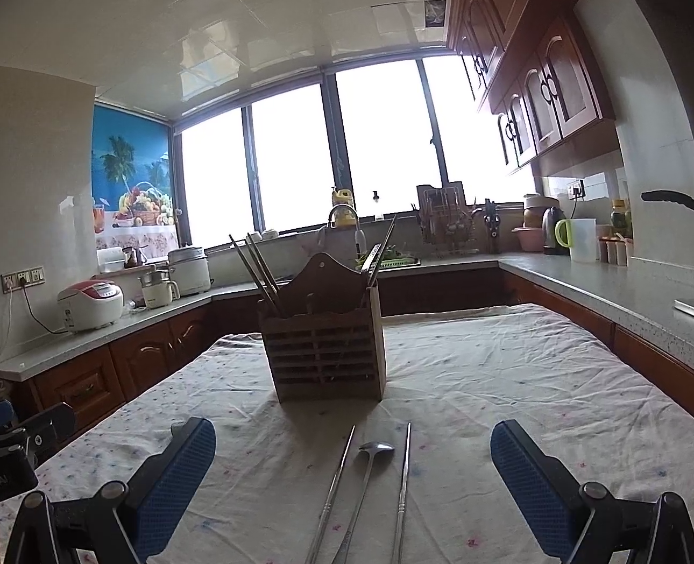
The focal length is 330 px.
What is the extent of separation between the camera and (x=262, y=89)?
7.233 feet

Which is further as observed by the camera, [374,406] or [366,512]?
[374,406]

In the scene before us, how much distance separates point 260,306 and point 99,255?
171.5 cm

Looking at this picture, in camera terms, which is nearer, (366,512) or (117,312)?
(366,512)

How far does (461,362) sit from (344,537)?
0.335 metres

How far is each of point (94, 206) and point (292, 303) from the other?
6.328 ft

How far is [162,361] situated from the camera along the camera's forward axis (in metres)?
1.247

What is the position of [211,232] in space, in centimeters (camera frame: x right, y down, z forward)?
(-106.8, -41.2, 246.7)

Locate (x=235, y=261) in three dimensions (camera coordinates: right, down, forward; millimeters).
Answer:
(-781, -158, 2241)

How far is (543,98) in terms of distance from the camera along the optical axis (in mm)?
988

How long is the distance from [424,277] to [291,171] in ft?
4.509

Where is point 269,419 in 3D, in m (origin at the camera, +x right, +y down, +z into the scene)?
(-0.095, 0.165, 0.372)

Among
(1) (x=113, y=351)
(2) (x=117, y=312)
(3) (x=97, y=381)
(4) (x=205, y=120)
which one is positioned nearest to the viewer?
(3) (x=97, y=381)

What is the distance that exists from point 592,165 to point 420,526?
168.1 centimetres

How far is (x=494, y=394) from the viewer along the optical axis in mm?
346

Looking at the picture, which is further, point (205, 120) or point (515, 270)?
point (205, 120)

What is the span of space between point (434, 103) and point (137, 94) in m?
2.074

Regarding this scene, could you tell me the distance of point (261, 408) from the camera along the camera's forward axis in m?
0.397

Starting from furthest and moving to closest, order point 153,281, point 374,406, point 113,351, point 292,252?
point 292,252
point 153,281
point 113,351
point 374,406

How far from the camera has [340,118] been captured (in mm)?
2141

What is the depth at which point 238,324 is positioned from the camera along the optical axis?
1.647 metres

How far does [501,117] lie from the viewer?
5.488ft

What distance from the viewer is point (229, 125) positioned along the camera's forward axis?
7.618 feet
